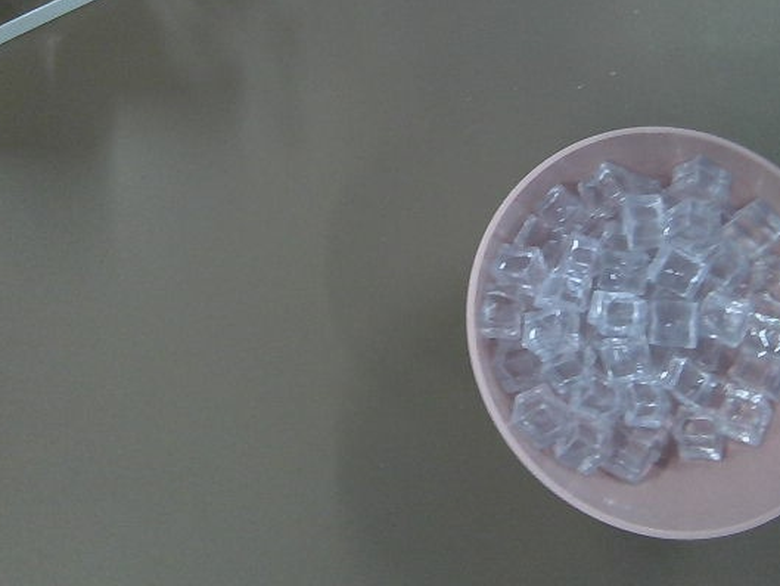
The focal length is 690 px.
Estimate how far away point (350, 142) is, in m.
0.45
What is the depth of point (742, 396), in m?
0.37
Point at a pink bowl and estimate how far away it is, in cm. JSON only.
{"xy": [671, 350], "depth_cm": 37.0}
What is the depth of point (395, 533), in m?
0.40
